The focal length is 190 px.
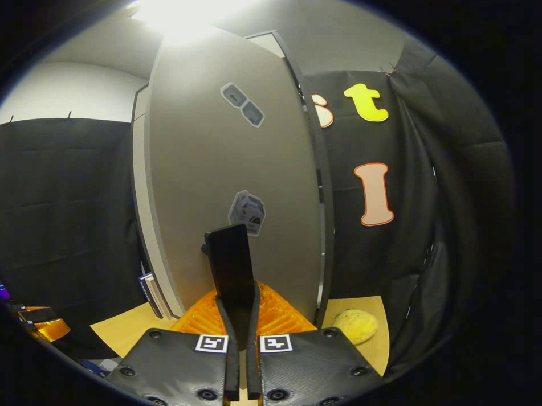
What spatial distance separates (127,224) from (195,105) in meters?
0.75

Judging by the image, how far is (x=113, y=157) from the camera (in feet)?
1.81

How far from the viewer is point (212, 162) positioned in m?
0.14

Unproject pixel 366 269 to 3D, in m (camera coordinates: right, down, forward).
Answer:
(0.468, 0.347, 0.750)

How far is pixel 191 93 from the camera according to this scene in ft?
0.40

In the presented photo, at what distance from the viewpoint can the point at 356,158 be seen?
74.4 centimetres

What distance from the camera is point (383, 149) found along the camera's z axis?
2.268ft

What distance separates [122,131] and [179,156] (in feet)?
2.70

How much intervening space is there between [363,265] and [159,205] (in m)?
0.89

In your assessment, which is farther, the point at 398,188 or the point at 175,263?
the point at 398,188

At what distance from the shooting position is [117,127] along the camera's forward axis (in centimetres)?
55.5

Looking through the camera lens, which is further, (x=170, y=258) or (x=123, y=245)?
(x=123, y=245)

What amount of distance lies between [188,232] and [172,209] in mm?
23

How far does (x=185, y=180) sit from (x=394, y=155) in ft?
2.83

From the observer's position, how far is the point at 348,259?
30.69 inches

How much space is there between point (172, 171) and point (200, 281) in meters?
0.10

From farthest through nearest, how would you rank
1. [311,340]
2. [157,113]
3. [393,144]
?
[393,144]
[157,113]
[311,340]

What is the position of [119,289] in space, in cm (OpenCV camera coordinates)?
(-63.8, 43.4, 51.3)

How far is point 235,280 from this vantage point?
11.4 cm

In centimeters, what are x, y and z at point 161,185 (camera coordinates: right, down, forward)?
(-7.6, -1.4, 11.2)

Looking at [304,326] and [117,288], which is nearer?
[304,326]

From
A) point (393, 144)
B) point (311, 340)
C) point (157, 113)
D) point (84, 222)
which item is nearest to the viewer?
point (311, 340)

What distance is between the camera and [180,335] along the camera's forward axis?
0.05 metres
